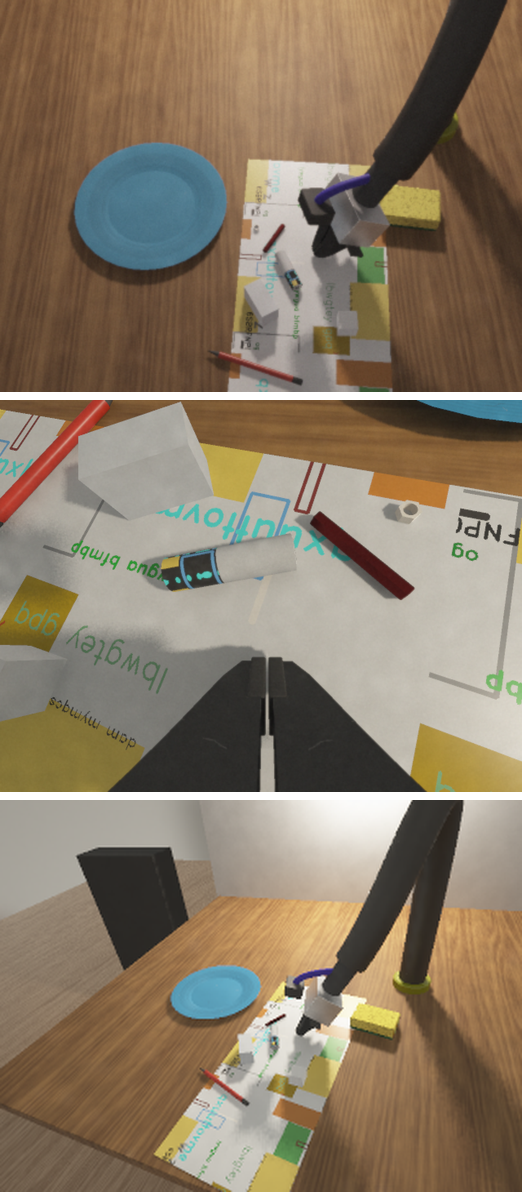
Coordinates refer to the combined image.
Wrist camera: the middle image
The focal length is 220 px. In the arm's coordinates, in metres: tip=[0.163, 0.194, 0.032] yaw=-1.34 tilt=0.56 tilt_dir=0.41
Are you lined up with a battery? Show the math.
Battery: at (230, 563)
Where the gripper would land: (268, 671)
Error right in the image ≈ -0.016 m
Error up in the image ≈ 0.049 m
Image right, in the arm's axes = (cos(yaw), sin(yaw)) = (cos(-1.34), sin(-1.34)) = (0.229, -0.973)
Image up, in the arm's axes = (-sin(yaw), cos(yaw)) = (0.973, 0.229)
Move = error right * image right + error up * image up = -0.016 * (0.229, -0.973) + 0.049 * (0.973, 0.229) = (0.044, 0.027) m
New position = tip + move = (0.163, 0.194) + (0.044, 0.027) = (0.207, 0.221) m
Length of the move = sqrt(0.044^2 + 0.027^2) = 0.052 m
Lined up (within 0.02 m)? 0.052 >= 0.02, so no
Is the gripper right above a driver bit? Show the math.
Driver bit: at (362, 556)
Where the gripper would land: (268, 671)
Error right in the image ≈ 0.046 m
Error up in the image ≈ 0.054 m
Image right, in the arm's axes = (cos(yaw), sin(yaw)) = (cos(-1.34), sin(-1.34)) = (0.229, -0.973)
Image up, in the arm's axes = (-sin(yaw), cos(yaw)) = (0.973, 0.229)
Move = error right * image right + error up * image up = 0.046 * (0.229, -0.973) + 0.054 * (0.973, 0.229) = (0.063, -0.032) m
New position = tip + move = (0.163, 0.194) + (0.063, -0.032) = (0.226, 0.162) m
Length of the move = sqrt(0.063^2 + (-0.032)^2) = 0.071 m
Lined up (within 0.02 m)? 0.071 >= 0.02, so no
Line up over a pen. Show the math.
Pen: at (51, 458)
Where the gripper would land: (268, 671)
Error right in the image ≈ -0.151 m
Error up in the image ≈ 0.139 m
Image right, in the arm's axes = (cos(yaw), sin(yaw)) = (cos(-1.34), sin(-1.34)) = (0.229, -0.973)
Image up, in the arm's axes = (-sin(yaw), cos(yaw)) = (0.973, 0.229)
Move = error right * image right + error up * image up = -0.151 * (0.229, -0.973) + 0.139 * (0.973, 0.229) = (0.101, 0.179) m
New position = tip + move = (0.163, 0.194) + (0.101, 0.179) = (0.264, 0.373) m
Length of the move = sqrt(0.101^2 + 0.179^2) = 0.206 m
Lined up already (within 0.02 m)? 0.206 >= 0.02, so no
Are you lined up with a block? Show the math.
Block: at (145, 463)
Where the gripper would land: (268, 671)
Error right in the image ≈ -0.055 m
Error up in the image ≈ 0.096 m
Image right, in the arm's axes = (cos(yaw), sin(yaw)) = (cos(-1.34), sin(-1.34)) = (0.229, -0.973)
Image up, in the arm's axes = (-sin(yaw), cos(yaw)) = (0.973, 0.229)
Move = error right * image right + error up * image up = -0.055 * (0.229, -0.973) + 0.096 * (0.973, 0.229) = (0.081, 0.075) m
New position = tip + move = (0.163, 0.194) + (0.081, 0.075) = (0.244, 0.269) m
Length of the move = sqrt(0.081^2 + 0.075^2) = 0.110 m
Lined up (within 0.02 m)? 0.110 >= 0.02, so no
